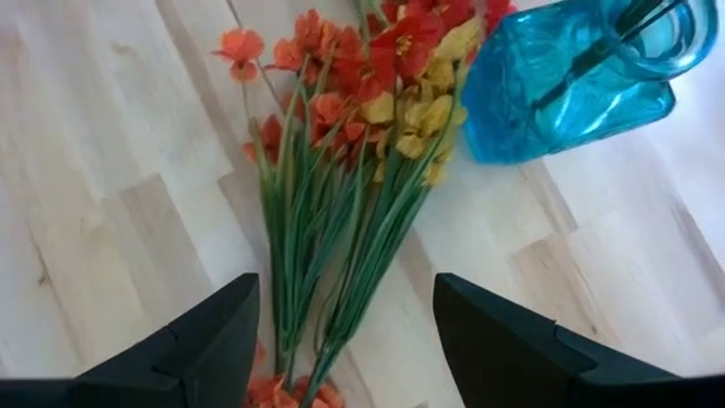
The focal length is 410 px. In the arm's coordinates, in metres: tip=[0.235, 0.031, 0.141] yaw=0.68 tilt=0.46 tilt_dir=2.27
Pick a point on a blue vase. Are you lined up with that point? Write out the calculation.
Blue vase: pixel (568, 77)
Going straight down, the gripper lands at: (338, 278)
Error right in the picture ≈ 0.097 m
Error up in the picture ≈ 0.088 m
Picture right, in the arm's axes = (cos(yaw), sin(yaw)) = (cos(0.68), sin(0.68)) = (0.778, 0.629)
Picture up, in the arm's axes = (-sin(yaw), cos(yaw)) = (-0.629, 0.778)
Move = error right * picture right + error up * picture up = 0.097 * (0.778, 0.629) + 0.088 * (-0.629, 0.778) = (0.020, 0.129) m
New position = tip + move = (0.235, 0.031) + (0.020, 0.129) = (0.255, 0.160) m
Length of the move = sqrt(0.020^2 + 0.129^2) = 0.131 m
Lined up (within 0.02 m)? 0.131 >= 0.02, so no
